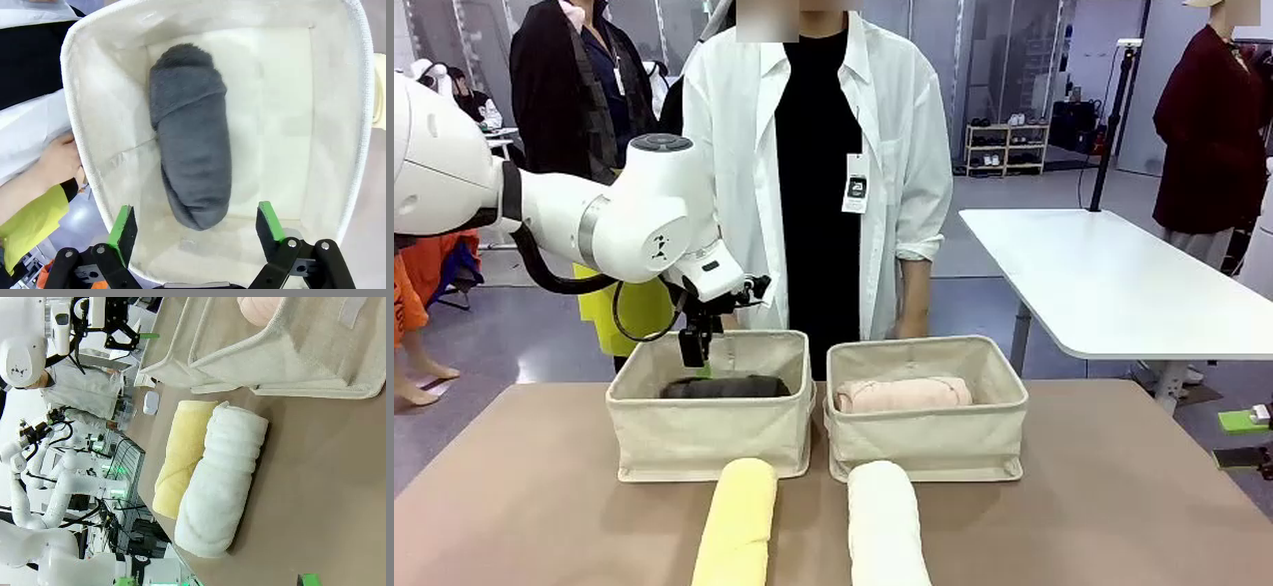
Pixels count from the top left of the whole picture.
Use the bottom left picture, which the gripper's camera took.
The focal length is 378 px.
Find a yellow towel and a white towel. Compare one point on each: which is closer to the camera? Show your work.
Yellow towel: at (176, 455), depth ~ 65.4 cm
White towel: at (223, 475), depth ~ 48.9 cm
Comparison: 48.9 < 65.4
Closer: white towel
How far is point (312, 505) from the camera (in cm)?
39.9
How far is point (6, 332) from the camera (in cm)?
55.0
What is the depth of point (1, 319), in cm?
53.2
